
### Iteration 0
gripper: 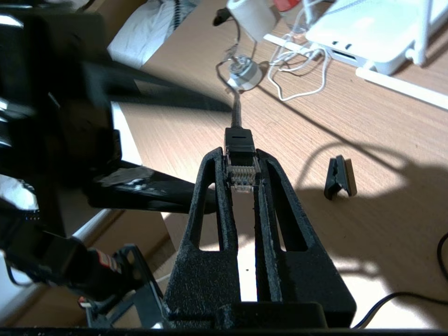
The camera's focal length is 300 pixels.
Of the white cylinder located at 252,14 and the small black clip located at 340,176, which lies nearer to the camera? The small black clip.
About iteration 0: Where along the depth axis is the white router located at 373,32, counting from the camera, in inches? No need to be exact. 18 in.
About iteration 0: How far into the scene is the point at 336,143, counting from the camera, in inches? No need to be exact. 18 in.

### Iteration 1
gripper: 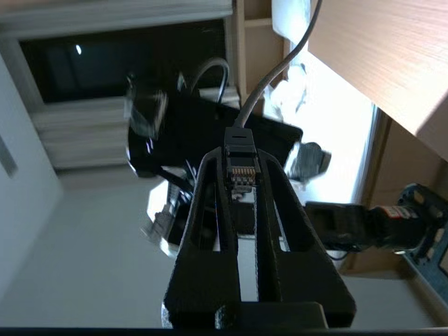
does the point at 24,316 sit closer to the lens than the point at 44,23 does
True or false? True.
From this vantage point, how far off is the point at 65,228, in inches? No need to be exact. 104 in.

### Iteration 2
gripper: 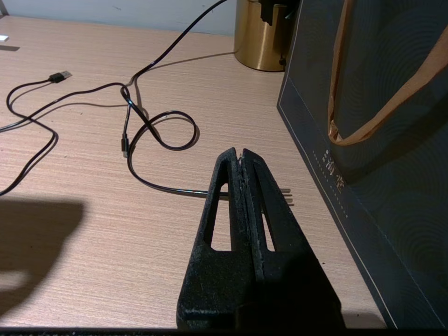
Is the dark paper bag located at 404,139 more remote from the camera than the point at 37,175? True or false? False.
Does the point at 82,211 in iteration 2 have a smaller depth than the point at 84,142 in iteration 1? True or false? True.
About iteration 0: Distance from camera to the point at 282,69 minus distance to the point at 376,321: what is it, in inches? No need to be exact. 12 in.
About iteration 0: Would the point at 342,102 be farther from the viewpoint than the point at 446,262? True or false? True.
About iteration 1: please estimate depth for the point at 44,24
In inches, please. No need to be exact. 93 in.
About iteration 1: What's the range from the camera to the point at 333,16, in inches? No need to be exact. 34 in.
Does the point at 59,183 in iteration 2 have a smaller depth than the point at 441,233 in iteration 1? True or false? True.
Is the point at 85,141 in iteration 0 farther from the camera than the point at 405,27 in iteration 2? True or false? False.
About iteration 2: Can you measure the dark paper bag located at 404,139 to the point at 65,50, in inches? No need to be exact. 22 in.
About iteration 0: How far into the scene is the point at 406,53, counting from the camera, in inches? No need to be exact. 17 in.
